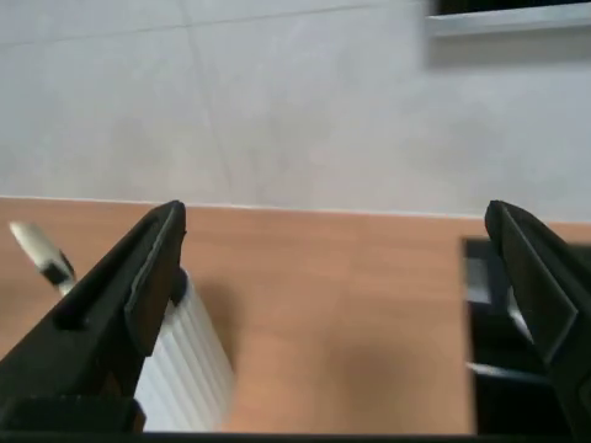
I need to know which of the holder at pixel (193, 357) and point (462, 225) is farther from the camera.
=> point (462, 225)
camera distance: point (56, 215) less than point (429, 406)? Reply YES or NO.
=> NO.
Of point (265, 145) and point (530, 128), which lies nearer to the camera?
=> point (530, 128)
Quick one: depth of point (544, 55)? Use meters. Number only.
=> 0.62
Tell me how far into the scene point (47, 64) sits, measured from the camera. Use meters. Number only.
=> 0.88
